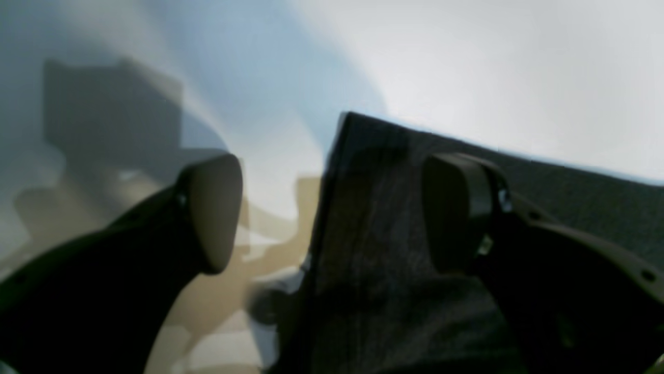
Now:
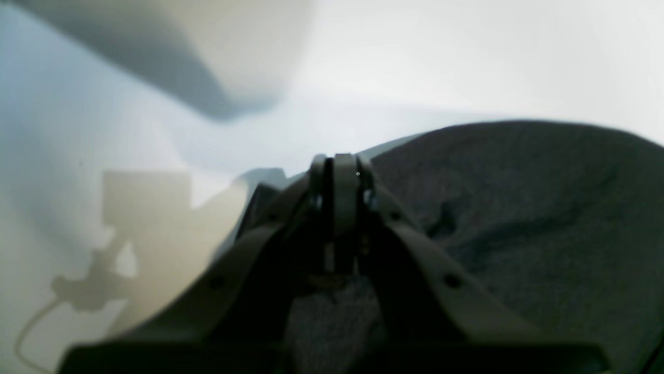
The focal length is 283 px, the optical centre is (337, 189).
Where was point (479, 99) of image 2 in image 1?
out of view
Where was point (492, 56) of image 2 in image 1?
out of view
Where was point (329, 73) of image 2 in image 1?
out of view
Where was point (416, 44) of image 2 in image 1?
out of view
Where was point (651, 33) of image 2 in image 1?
out of view
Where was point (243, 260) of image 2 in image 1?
on the gripper
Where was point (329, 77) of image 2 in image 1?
out of view
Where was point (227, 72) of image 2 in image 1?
out of view
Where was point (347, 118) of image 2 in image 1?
out of view
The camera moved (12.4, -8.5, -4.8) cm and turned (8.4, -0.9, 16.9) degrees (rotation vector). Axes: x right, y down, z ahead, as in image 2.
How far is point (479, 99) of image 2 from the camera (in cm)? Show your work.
Match in image 1: out of view, so can't triangulate
Estimated depth ≈ 19.2 cm
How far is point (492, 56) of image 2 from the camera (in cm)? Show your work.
Match in image 1: out of view, so can't triangulate
Estimated depth ≈ 19.1 cm
